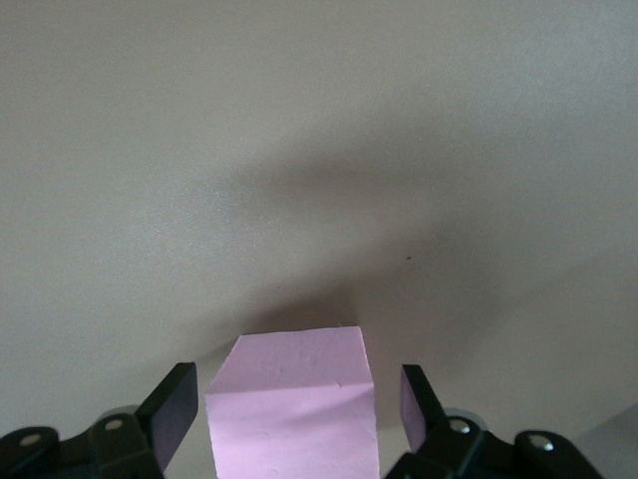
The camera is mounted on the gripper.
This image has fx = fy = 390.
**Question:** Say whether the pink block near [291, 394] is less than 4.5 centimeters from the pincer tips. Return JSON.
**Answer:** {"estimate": true}

